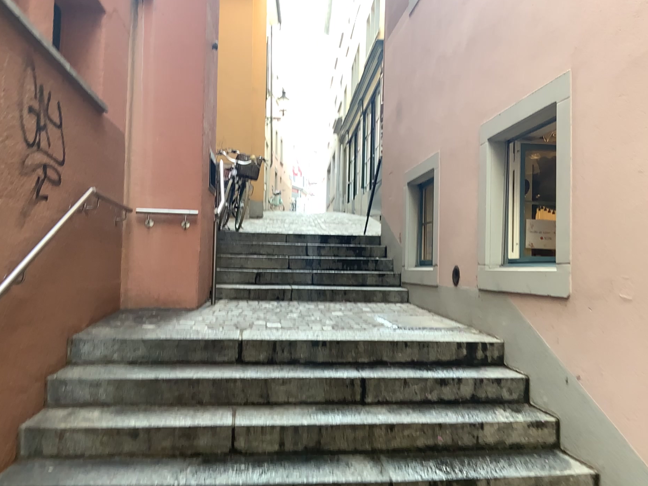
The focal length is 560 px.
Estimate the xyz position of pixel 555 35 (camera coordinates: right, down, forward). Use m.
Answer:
(1.31, -1.18, 3.20)

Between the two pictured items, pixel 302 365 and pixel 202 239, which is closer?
pixel 302 365

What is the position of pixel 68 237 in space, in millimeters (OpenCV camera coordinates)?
(-1508, -33, 3305)

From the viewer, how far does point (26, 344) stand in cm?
271

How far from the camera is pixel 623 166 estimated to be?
2.57 metres

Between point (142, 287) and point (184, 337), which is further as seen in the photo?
point (142, 287)

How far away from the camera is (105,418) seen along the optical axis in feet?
9.44

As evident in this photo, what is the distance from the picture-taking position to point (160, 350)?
137 inches

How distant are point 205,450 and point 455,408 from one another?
4.66 feet

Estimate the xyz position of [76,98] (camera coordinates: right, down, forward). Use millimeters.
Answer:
(-1492, -874, 3376)

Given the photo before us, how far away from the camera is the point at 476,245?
4.27 meters

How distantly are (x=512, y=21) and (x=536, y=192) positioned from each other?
1.19 meters

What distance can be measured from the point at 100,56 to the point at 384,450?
3.32 metres

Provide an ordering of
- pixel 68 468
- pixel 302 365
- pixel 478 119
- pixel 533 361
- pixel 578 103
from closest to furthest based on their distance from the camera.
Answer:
pixel 68 468 < pixel 578 103 < pixel 533 361 < pixel 302 365 < pixel 478 119

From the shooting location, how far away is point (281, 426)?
2855 millimetres

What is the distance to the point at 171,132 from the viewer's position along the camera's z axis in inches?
190

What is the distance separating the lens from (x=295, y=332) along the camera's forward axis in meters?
3.87

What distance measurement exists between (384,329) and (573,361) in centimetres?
140

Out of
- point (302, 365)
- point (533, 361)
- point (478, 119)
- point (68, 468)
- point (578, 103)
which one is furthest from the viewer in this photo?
point (478, 119)

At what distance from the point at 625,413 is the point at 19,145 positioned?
3000 mm

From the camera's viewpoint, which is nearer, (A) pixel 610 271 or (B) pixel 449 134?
(A) pixel 610 271

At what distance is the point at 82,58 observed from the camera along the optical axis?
396 centimetres

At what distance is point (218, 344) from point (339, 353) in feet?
2.54
